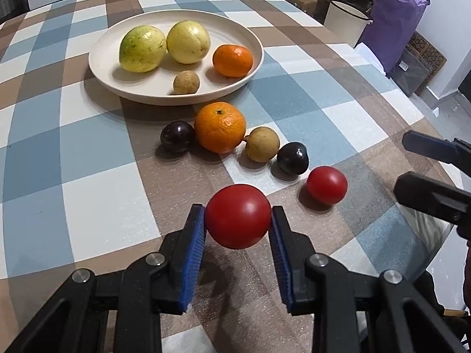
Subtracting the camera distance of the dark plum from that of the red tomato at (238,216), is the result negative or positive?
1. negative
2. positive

1

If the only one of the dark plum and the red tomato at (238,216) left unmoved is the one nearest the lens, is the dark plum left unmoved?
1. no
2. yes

1

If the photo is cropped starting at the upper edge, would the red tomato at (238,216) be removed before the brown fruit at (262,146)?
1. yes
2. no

2

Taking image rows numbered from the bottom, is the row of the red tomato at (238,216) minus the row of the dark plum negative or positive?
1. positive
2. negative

2

